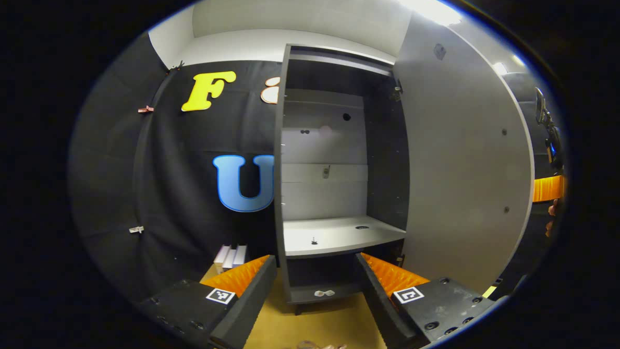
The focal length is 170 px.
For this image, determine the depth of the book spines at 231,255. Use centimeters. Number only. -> 43.1
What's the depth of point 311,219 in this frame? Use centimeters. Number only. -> 62.4
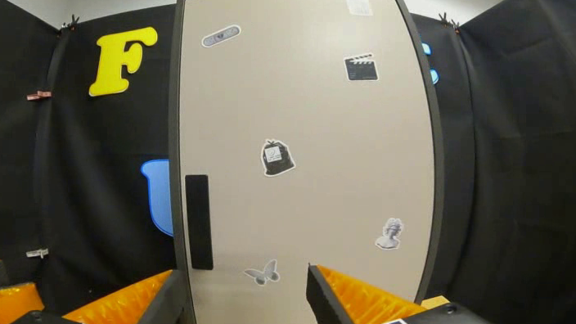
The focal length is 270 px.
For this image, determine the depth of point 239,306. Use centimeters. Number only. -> 32.3
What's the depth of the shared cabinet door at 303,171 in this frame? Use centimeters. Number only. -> 32.7
